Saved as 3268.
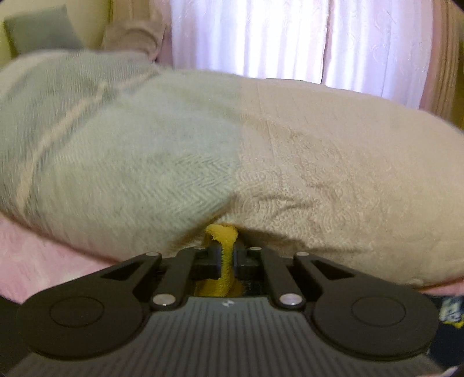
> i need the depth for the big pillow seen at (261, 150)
19.3 centimeters
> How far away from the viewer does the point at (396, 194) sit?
15.4 centimeters
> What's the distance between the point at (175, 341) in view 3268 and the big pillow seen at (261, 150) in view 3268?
17.1 centimeters
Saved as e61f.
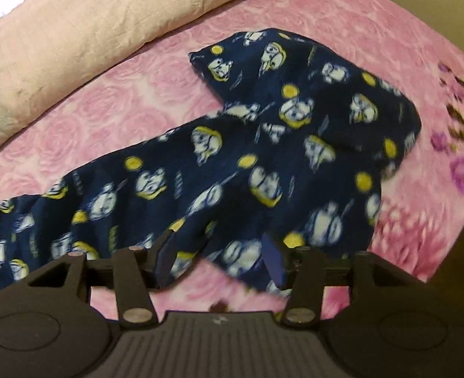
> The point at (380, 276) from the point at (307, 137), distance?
33.5 centimeters
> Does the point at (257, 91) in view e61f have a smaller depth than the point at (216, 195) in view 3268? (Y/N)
N
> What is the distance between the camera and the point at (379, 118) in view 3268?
32.9 centimeters
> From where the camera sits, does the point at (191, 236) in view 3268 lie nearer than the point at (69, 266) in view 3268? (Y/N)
Y
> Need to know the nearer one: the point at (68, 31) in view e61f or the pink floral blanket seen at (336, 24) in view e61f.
The point at (68, 31) in view e61f
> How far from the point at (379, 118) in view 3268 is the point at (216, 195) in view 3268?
37.0 centimeters
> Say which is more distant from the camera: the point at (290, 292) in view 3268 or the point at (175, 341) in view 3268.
The point at (290, 292) in view 3268
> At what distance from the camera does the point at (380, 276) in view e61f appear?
8.3 centimeters
